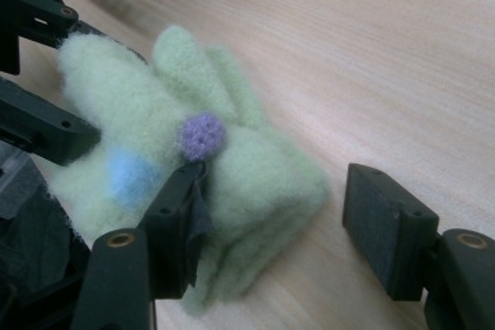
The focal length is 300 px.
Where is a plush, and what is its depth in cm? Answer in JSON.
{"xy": [172, 107], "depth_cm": 9.5}
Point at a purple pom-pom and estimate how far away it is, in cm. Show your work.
Pixel: (202, 128)
Opposite edges: (182, 143), (224, 129)
Apparent size = sqrt((224 - 182)^2 + (143 - 129)^2) = 44 px
True size ≈ 1.4 cm
Depth = focal length * true size / apparent size = 300 * 1.4 / 44 = 9.5 cm
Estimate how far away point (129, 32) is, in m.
0.194
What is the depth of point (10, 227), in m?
0.297
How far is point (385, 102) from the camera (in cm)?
11.7
